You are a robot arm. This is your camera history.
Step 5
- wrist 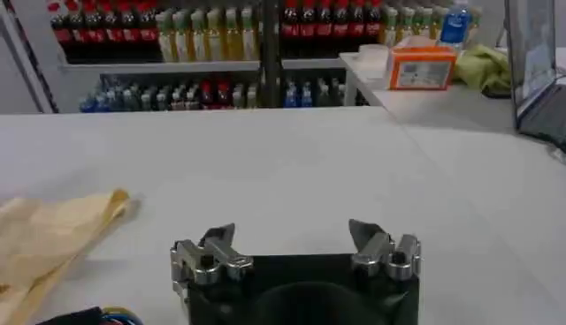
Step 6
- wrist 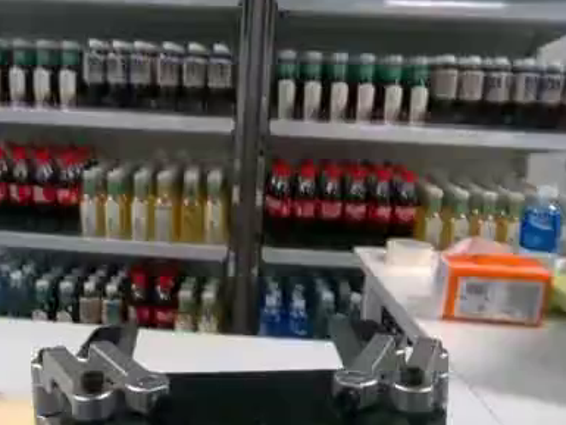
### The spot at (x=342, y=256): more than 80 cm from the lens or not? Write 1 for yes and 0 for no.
1

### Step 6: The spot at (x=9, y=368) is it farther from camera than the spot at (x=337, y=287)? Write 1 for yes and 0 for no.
0

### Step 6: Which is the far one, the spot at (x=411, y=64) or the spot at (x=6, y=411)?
spot at (x=411, y=64)

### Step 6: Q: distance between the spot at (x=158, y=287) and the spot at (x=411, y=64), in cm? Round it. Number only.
95

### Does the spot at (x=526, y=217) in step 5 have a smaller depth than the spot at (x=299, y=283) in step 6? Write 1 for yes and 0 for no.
1

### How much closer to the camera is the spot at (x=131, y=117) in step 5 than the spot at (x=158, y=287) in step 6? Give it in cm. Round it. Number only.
79

